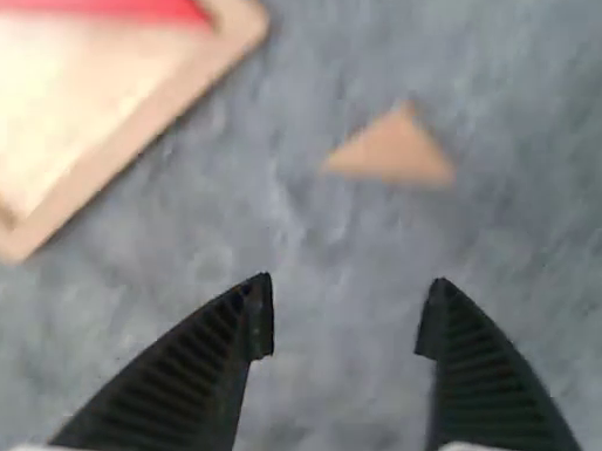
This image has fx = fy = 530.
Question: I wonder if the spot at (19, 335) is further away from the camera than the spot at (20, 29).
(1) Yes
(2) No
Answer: 1

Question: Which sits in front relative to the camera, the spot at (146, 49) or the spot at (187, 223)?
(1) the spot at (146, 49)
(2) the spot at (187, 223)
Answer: 1

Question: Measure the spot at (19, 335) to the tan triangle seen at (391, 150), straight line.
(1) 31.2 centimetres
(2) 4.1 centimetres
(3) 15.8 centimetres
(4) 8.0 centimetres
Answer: 3

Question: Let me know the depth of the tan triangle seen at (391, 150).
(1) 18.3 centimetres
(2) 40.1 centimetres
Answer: 1

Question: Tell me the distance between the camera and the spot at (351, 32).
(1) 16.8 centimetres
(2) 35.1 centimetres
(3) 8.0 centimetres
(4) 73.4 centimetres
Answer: 1

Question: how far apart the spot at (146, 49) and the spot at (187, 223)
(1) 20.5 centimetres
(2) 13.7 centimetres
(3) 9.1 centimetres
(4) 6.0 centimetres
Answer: 4

